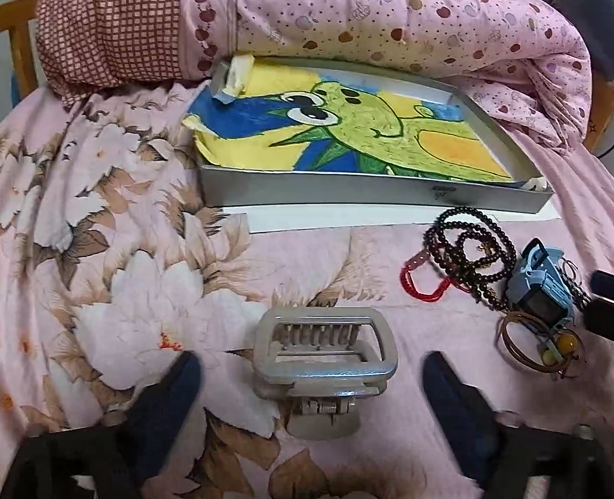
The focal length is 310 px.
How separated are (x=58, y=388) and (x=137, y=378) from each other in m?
0.042

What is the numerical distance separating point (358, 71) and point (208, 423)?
42.8cm

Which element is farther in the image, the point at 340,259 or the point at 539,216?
the point at 539,216

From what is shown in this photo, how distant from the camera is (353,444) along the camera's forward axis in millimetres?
119

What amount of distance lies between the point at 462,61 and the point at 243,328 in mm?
450

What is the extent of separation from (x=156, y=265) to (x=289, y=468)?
0.428 ft

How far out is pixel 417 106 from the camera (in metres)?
0.381

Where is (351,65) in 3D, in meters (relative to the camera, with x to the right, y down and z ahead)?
(0.059, -0.252, 0.363)

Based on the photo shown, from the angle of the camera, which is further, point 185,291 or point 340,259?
point 340,259

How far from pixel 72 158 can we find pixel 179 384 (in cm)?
25.1

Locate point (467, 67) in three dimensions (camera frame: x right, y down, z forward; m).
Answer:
(0.238, -0.279, 0.359)

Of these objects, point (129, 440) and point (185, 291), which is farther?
point (185, 291)

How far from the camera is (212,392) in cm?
12.7

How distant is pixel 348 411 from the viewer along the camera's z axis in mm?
114

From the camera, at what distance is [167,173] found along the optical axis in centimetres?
20.2

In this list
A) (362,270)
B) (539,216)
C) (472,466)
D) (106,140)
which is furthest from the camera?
(539,216)

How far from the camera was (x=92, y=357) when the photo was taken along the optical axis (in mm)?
120

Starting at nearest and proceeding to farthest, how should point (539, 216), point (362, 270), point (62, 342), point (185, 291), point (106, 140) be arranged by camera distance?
point (62, 342) → point (185, 291) → point (362, 270) → point (106, 140) → point (539, 216)

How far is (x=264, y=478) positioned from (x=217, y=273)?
0.113 metres

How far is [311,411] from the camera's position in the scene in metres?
0.113

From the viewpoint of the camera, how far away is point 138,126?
0.908 ft

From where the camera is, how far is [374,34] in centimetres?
30.5

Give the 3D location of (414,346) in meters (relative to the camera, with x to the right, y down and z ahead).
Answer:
(0.060, 0.053, 0.157)
